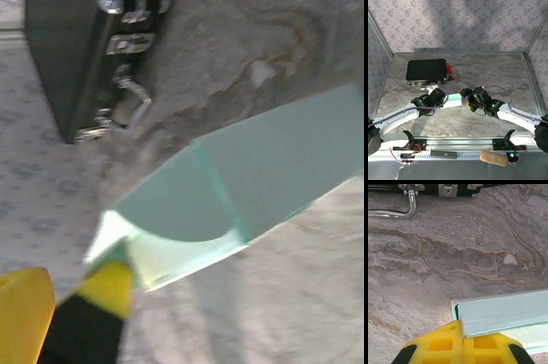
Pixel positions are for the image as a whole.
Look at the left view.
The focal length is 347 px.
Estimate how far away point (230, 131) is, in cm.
13.5
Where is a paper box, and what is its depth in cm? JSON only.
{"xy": [282, 160], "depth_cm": 14.0}
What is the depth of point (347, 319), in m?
0.23
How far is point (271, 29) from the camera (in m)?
0.23
